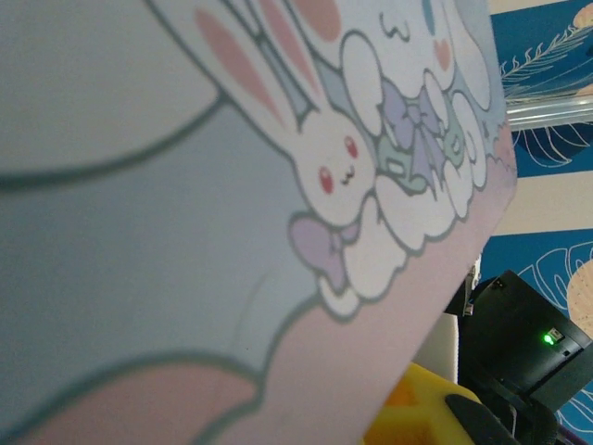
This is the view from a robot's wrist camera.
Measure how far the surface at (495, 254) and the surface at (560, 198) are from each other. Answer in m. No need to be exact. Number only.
0.16

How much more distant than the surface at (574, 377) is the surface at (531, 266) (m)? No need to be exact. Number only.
0.47

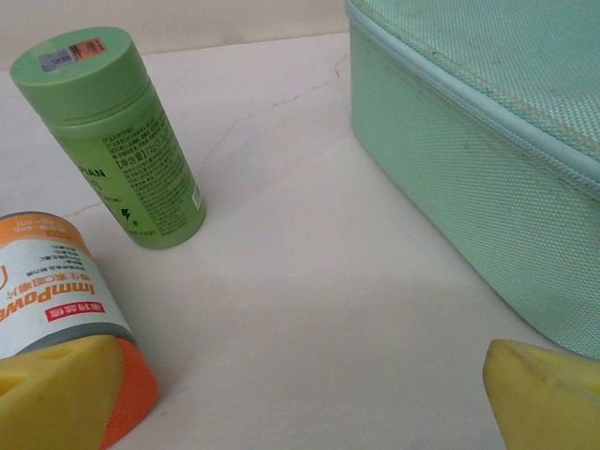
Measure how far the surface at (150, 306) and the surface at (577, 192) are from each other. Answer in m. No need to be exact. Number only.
0.19

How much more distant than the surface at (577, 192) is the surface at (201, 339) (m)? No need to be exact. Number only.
0.06

